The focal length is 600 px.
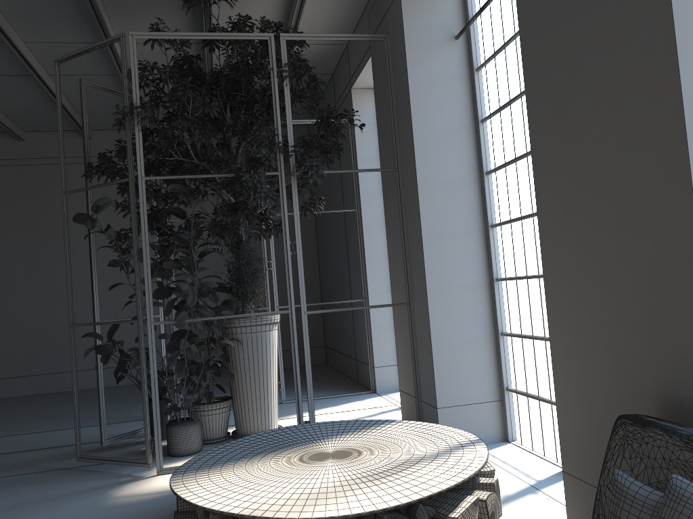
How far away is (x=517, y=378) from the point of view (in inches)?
176

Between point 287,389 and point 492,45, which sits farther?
point 287,389

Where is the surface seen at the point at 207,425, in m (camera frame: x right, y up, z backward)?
(-1.23, -1.47, -5.33)

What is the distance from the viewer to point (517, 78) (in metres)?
4.18

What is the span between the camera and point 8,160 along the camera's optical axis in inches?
388

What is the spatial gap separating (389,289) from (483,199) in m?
2.80

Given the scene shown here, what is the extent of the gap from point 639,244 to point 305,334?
2.97 meters

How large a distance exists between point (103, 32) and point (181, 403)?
4155mm

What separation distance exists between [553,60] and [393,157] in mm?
2554

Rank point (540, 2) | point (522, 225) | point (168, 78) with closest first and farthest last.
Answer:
point (540, 2) < point (522, 225) < point (168, 78)

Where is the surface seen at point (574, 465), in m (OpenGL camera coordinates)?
(1.06, -0.95, -2.78)

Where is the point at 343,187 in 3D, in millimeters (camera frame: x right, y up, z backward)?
(-42, 995, -8284)

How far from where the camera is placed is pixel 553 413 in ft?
13.2

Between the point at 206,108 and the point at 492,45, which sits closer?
the point at 492,45

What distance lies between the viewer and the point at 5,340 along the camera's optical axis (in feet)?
31.7

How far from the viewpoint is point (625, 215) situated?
2318 mm

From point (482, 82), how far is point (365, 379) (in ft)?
14.2

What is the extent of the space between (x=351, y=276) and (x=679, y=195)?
623 cm

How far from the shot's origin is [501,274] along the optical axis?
461cm

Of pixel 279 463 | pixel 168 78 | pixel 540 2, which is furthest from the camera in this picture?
pixel 168 78

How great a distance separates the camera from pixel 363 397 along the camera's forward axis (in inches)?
277

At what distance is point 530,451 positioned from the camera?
4303mm

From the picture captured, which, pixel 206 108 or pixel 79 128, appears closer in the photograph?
pixel 206 108
